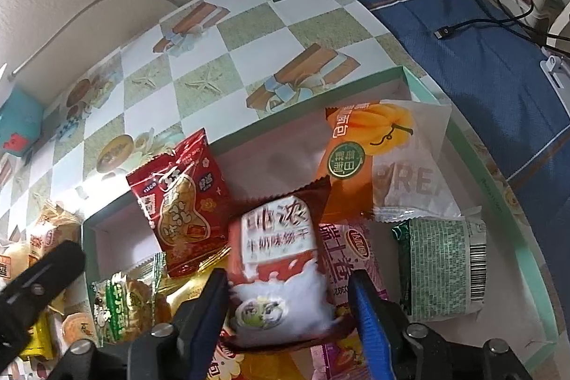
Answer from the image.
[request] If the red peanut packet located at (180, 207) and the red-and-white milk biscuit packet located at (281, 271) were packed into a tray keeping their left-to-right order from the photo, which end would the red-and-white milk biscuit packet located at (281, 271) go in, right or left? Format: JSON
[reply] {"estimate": "right"}
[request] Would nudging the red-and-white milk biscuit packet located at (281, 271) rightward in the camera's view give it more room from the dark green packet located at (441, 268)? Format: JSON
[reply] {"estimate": "no"}
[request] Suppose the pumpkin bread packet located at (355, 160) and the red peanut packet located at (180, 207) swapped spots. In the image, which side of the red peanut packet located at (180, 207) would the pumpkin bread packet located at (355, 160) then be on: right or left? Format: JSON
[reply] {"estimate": "left"}
